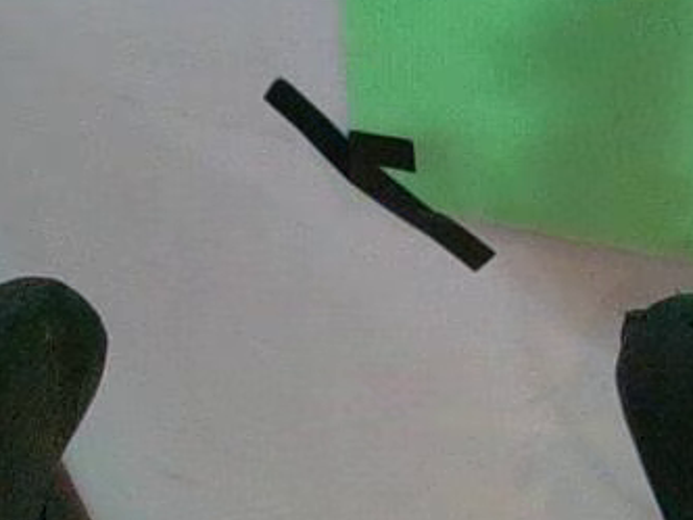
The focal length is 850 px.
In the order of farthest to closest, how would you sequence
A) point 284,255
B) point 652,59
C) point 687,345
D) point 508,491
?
1. point 508,491
2. point 284,255
3. point 652,59
4. point 687,345

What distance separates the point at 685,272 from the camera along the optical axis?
16.02 inches

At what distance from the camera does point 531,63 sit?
0.361 m

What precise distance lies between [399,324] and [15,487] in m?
0.430

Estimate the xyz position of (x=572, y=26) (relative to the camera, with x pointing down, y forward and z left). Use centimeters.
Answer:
(-9.2, 34.4, -8.9)

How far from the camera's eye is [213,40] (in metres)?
0.407

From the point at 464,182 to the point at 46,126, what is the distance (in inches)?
9.73

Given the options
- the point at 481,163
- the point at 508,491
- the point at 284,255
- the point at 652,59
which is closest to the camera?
the point at 652,59

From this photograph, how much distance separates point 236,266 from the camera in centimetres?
51.3

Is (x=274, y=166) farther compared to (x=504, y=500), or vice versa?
(x=504, y=500)

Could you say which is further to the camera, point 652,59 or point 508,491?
point 508,491

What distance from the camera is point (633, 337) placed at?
102mm

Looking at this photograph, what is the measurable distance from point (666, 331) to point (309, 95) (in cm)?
32.9

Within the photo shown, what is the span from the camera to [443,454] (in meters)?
0.574

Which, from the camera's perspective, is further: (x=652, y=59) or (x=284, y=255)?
(x=284, y=255)

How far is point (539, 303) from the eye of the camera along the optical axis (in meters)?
0.453

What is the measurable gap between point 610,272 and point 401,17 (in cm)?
16.1

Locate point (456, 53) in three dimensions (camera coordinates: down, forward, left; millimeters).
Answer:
(-88, 369, -46)

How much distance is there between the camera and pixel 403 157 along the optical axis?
0.413m

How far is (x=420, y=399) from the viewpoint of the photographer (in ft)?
1.777

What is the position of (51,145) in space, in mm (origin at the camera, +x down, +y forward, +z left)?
(-68, 500, 177)

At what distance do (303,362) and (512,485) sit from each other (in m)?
0.162

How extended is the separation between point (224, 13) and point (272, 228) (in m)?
0.130
